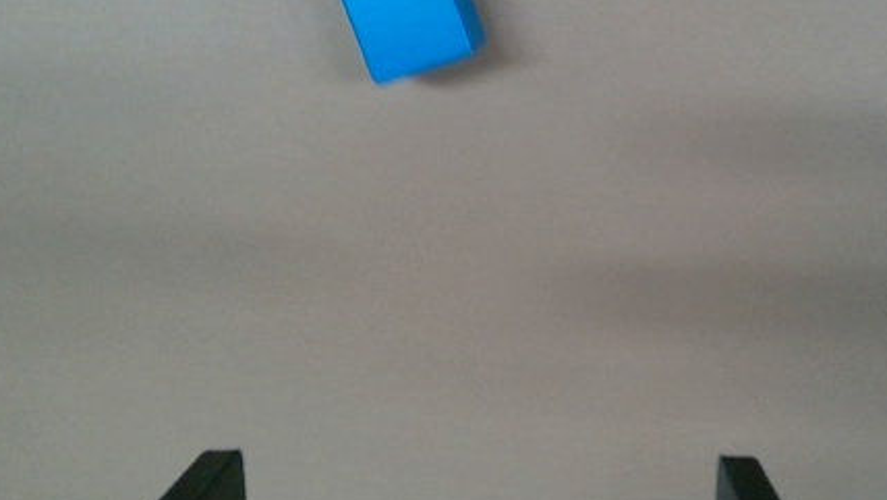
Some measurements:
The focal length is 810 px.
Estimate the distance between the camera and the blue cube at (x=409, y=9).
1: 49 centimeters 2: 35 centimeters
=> 2: 35 centimeters
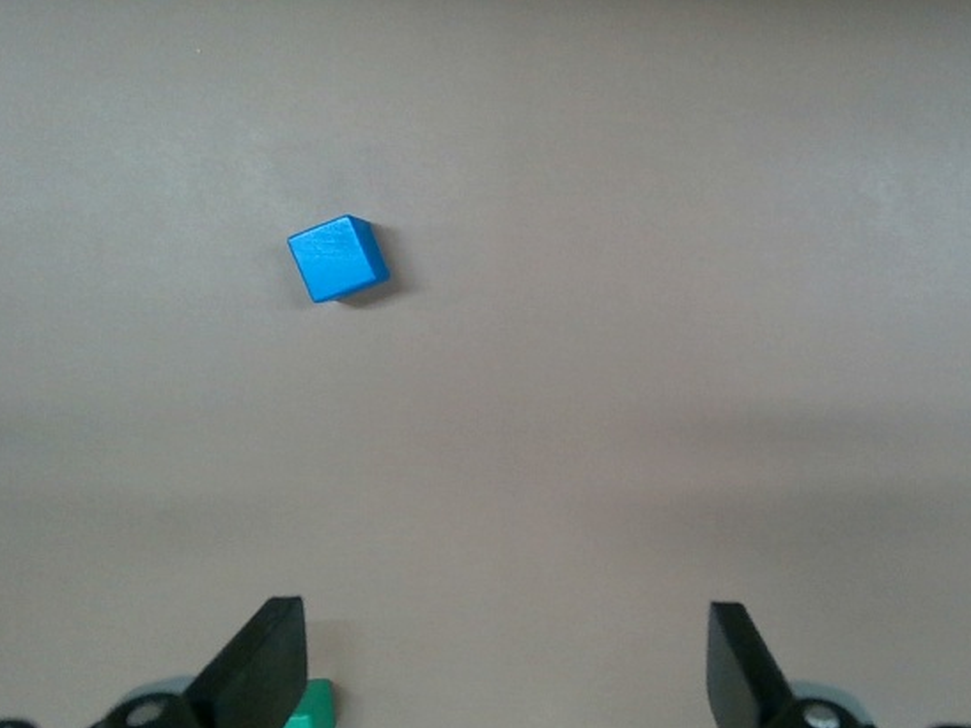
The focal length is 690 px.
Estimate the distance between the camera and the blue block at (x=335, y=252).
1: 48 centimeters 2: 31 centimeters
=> 1: 48 centimeters
